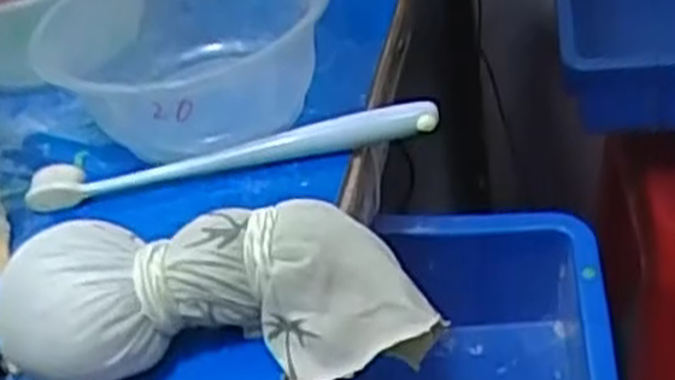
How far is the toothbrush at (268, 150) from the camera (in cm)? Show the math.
Opposite edges: (26, 192), (438, 118)
Actual size across the view: about 19.1 cm
Size in pixels = sqrt((438 - 26)^2 + (192 - 118)^2) = 419 px
Focal length: about 930 px
Distance from the camera = focal length * actual size / size in pixels = 930 * 19.1 / 419 = 42.4 cm
